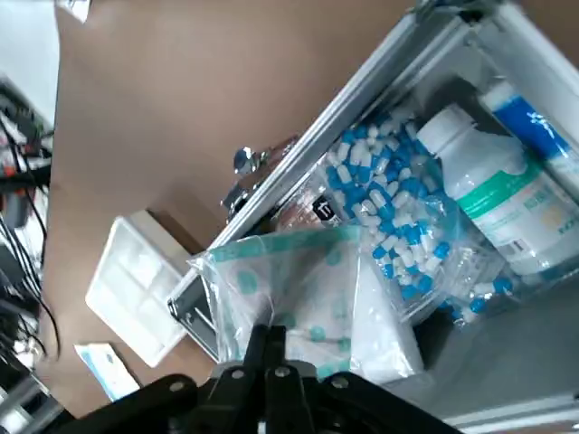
point-to-point distance the disinfectant at (507, 203)–the green-patterned gauze packet at (308, 289):
4.4 inches
additional distance the disinfectant at (507, 203) beyond the green-patterned gauze packet at (308, 289):
1.0 inches
nearest to cam (the point at (348, 71)|the point at (9, 124)):
the point at (348, 71)
measured distance the point at (9, 124) to the point at (189, 87):
12.3 inches
the point at (442, 296) vs the point at (189, 87) nearer camera:
the point at (442, 296)
